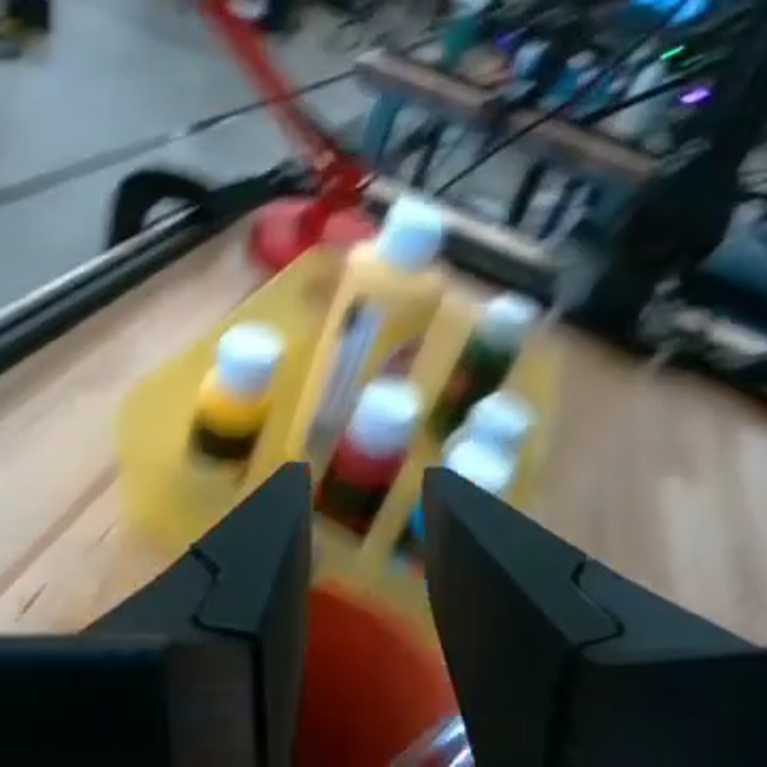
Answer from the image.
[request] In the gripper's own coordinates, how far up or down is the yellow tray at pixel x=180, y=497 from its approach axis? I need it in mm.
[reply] You'd move 94 millimetres down.
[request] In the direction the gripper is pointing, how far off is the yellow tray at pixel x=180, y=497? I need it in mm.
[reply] Estimated 174 millimetres.
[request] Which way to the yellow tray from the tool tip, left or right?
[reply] Left, I think.
